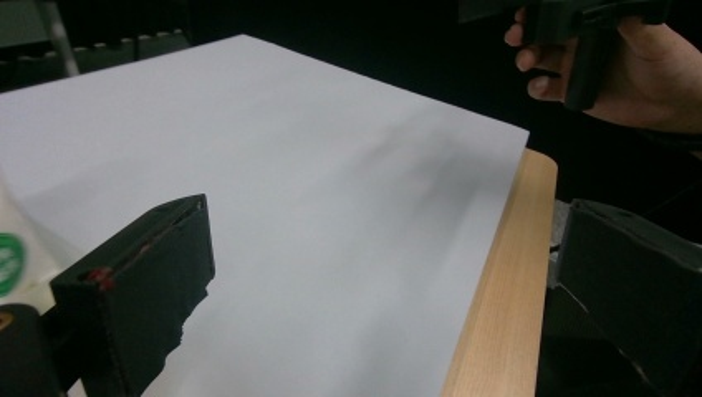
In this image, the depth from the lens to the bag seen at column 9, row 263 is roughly 150 millimetres.
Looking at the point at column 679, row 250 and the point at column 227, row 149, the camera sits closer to the point at column 679, row 250.
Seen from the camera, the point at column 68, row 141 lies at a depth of 332 millimetres.
